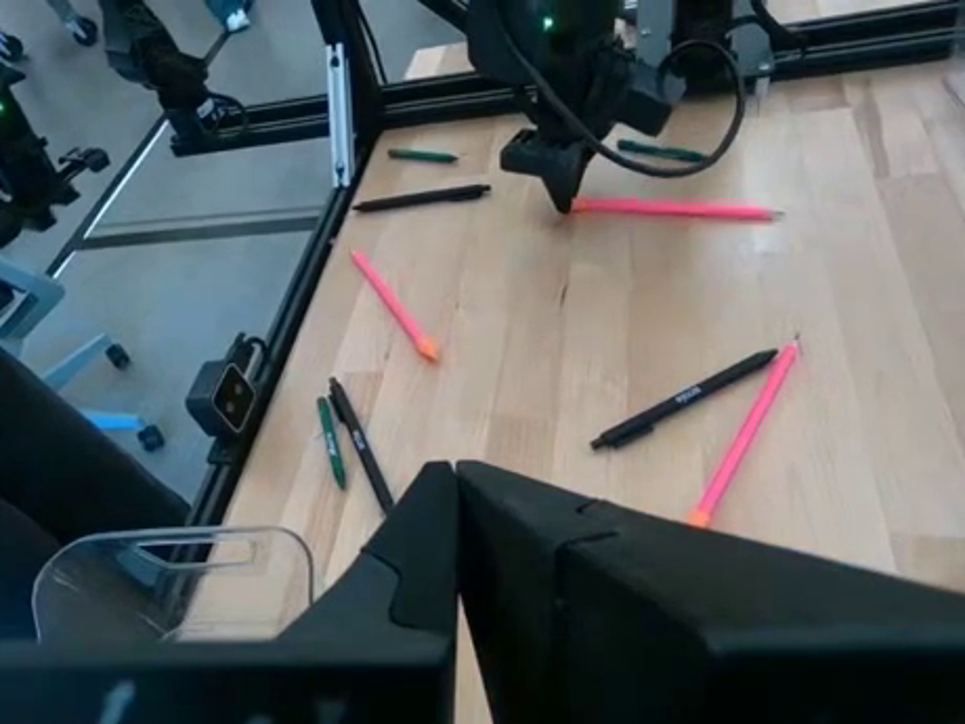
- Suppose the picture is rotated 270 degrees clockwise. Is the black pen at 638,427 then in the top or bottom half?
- top
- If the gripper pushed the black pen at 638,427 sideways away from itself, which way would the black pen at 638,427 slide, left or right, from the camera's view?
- right
